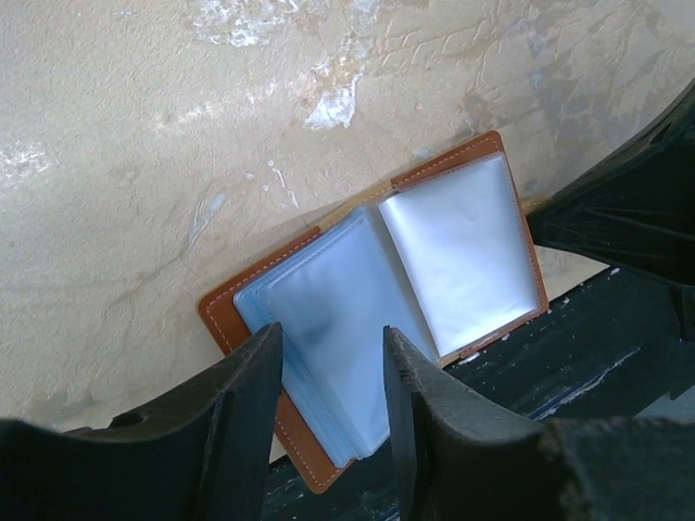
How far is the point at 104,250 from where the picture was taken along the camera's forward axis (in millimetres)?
155

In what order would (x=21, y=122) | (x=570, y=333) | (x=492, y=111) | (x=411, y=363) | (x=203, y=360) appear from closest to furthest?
(x=411, y=363)
(x=21, y=122)
(x=203, y=360)
(x=492, y=111)
(x=570, y=333)

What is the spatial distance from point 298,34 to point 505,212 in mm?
121

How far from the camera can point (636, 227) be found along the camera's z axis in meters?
0.180

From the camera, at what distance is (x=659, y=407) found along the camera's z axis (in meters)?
0.303

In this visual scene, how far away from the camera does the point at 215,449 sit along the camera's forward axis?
0.237ft

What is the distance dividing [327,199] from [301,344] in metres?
0.063

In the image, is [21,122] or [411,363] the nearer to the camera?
[411,363]

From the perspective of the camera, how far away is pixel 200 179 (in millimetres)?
162

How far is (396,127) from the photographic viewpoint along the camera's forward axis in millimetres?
189

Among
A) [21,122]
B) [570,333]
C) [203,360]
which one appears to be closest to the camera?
[21,122]

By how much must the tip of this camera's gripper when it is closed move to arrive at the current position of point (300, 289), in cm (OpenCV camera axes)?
(-1.3, -1.5, 1.8)

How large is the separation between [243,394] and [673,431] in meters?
0.078

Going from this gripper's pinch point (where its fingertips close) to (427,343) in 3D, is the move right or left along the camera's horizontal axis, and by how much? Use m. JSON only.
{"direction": "right", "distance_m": 0.044}

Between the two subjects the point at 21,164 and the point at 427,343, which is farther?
the point at 427,343

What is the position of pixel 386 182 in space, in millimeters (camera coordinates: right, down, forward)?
(14, -37, 192)

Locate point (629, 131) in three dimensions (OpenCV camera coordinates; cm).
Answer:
(16.2, -7.8, 24.6)

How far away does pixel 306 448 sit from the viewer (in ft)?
0.580

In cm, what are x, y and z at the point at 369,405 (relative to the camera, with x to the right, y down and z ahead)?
(0.7, 6.2, 18.5)

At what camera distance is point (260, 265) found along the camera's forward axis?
0.174m

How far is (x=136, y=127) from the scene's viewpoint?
0.151 meters

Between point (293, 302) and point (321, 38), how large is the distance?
0.106m

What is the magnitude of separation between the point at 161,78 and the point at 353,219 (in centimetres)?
8.8

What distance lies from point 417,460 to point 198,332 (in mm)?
126

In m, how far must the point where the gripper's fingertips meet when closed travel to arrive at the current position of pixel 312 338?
0.024

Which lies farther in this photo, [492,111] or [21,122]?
[492,111]

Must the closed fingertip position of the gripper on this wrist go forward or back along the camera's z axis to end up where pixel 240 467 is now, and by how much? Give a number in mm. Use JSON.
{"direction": "back", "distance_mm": 59}
